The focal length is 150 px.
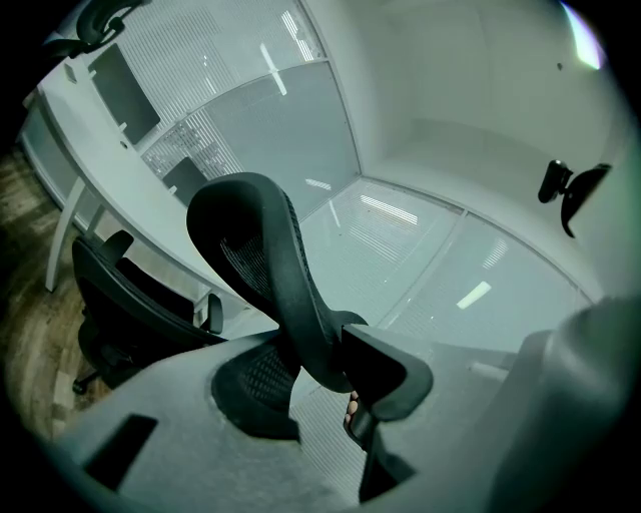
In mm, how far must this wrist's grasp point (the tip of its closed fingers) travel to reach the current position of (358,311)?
848

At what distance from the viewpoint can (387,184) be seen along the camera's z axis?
147.9 centimetres

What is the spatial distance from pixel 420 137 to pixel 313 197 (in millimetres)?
2121

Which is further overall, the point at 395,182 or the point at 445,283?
the point at 395,182

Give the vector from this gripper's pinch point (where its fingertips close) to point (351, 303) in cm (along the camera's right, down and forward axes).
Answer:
(18.3, 25.3, 80.8)

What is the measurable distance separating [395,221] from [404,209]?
17.6 centimetres

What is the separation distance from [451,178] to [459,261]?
1040mm

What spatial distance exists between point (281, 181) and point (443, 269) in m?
1.417

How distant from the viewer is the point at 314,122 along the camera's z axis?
1.089 m

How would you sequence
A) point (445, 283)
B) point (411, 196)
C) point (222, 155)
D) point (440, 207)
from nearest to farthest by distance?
point (445, 283) < point (222, 155) < point (440, 207) < point (411, 196)

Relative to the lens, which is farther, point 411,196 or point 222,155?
point 411,196

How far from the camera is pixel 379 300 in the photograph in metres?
0.870

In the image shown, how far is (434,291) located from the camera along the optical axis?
2.547 feet

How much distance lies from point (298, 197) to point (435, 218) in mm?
1236

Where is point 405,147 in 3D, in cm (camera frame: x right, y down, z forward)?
(128.6, -163.1, 184.4)

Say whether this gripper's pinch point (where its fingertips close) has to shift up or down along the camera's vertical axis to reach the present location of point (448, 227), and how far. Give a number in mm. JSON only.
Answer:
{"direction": "up", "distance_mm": 261}

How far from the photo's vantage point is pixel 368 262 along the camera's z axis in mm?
1044

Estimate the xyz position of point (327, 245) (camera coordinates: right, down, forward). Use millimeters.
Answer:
(53, -72, 1249)

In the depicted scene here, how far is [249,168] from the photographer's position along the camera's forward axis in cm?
102.5

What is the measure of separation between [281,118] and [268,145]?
248 millimetres

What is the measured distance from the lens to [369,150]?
1565 mm

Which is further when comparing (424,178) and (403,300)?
(424,178)

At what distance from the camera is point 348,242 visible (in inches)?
47.05

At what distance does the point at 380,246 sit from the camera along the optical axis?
107.9cm

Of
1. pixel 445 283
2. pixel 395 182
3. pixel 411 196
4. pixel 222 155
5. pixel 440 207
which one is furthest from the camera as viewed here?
pixel 395 182

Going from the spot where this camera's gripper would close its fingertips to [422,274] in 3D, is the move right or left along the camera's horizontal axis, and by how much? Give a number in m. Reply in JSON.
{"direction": "right", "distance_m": 0.643}

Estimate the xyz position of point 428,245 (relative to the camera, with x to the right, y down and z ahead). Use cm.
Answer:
(77.0, -6.2, 94.9)
